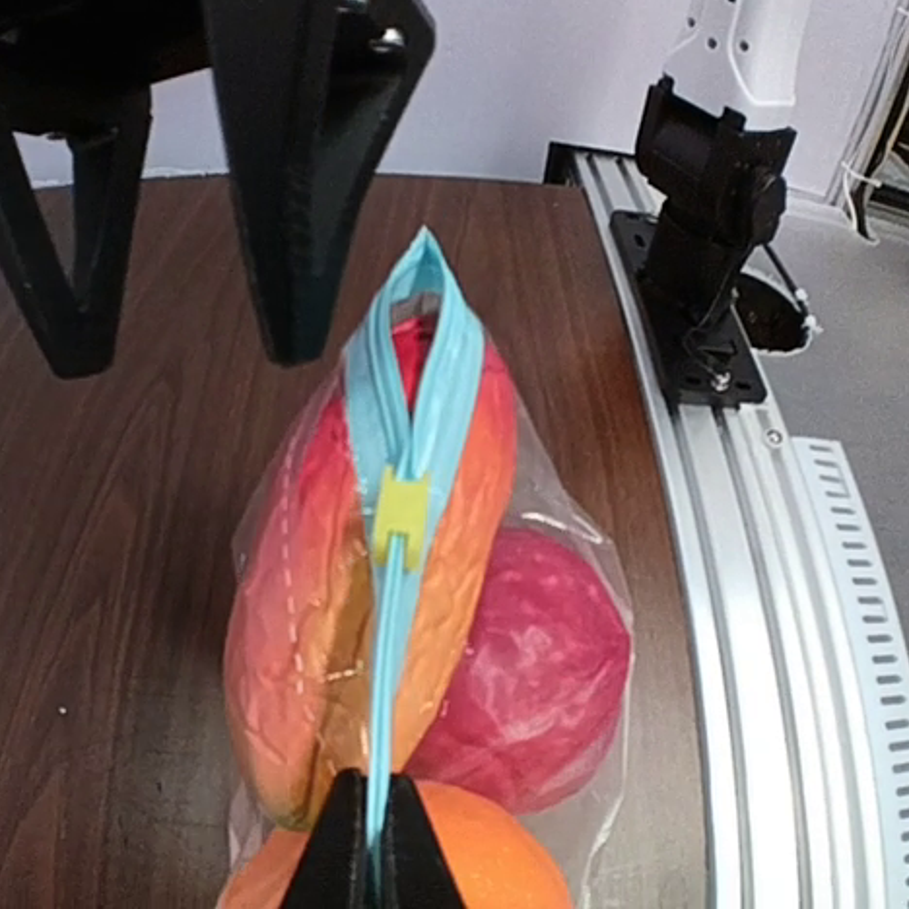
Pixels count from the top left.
**Question:** Does the round orange fruit lie on the left-hand or right-hand side of the gripper?
**Answer:** Right.

**Question:** The light-blue zipper: nearer than 5 inches to the end effector's fingertips?
**Answer:** Yep.

